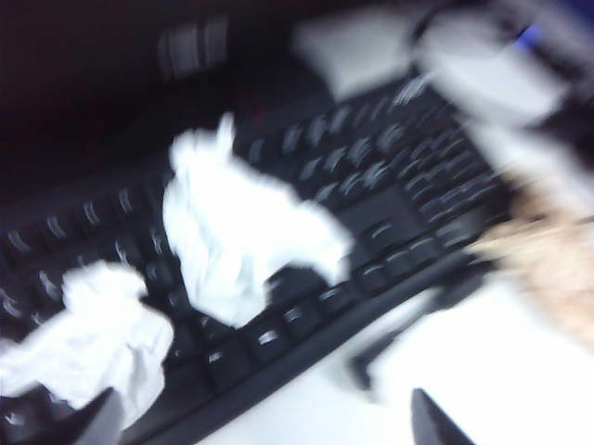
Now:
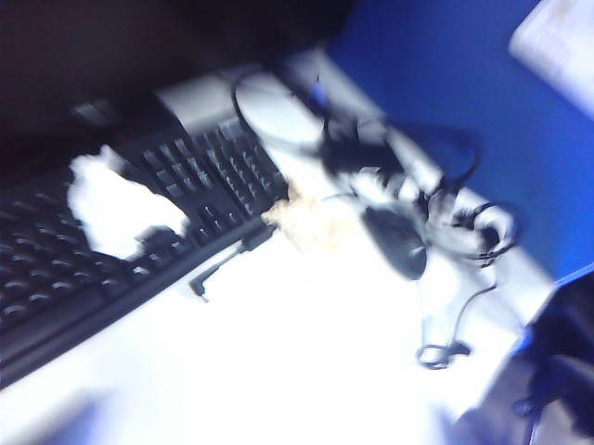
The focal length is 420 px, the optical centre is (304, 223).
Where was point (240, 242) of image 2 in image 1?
[430, 292]
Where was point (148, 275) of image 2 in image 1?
[280, 349]
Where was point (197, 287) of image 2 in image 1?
[358, 375]
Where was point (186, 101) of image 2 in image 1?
[349, 47]
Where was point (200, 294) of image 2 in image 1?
[364, 388]
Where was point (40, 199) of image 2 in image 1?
[123, 205]
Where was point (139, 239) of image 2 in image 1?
[271, 283]
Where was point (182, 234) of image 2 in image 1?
[340, 275]
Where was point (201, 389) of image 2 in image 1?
out of view
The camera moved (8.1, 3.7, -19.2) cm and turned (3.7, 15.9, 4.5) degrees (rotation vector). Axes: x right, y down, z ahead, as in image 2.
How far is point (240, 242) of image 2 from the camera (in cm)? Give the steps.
Same point in image 1: (430, 292)
Lens distortion: small
With the camera's turn undone = (430, 292) rotated by (-3.7, -15.9, -4.5) degrees = (317, 311)
Disparity in x = 317 - 240 = 77 px
Pixels from centre = 317 - 304 = 13 px
Depth = (focal length * move right - pixels from centre * move ahead) / disparity = (420 * 8.1 - 13 * (-19.2)) / 77 = (3402 - (-249.6)) / 77 = 3651.6 / 77 = 47.4 cm
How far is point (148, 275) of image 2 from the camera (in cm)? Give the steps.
Same point in image 1: (280, 349)
Lens distortion: small
With the camera's turn undone = (280, 349) rotated by (-3.7, -15.9, -4.5) degrees = (168, 394)
Disparity in y = 394 - 275 = 119 px
Pixels from centre = 394 - 223 = 171 px
Depth = (focal length * move down - pixels from centre * move ahead) / disparity = (420 * 3.7 - 171 * (-19.2)) / 119 = (1554 - (-3283.2)) / 119 = 4837.2 / 119 = 40.6 cm
